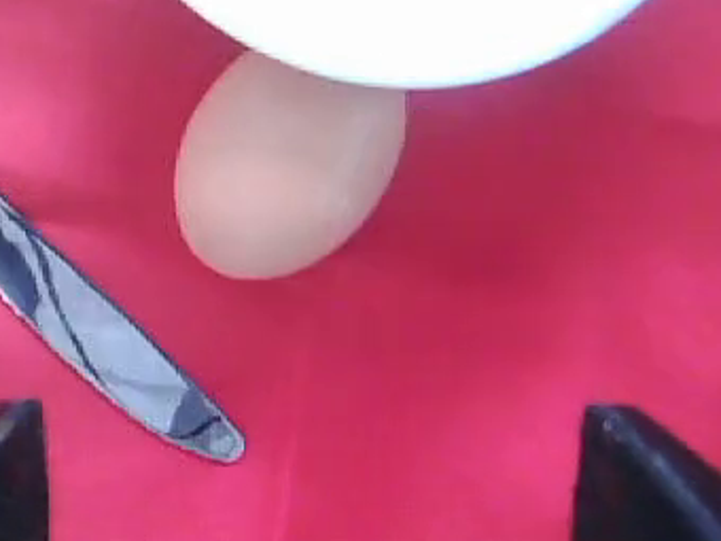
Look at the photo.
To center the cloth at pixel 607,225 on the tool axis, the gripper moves 6.8 centimetres to the right and 2.0 centimetres down.
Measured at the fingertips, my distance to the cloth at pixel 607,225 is 14.5 centimetres.
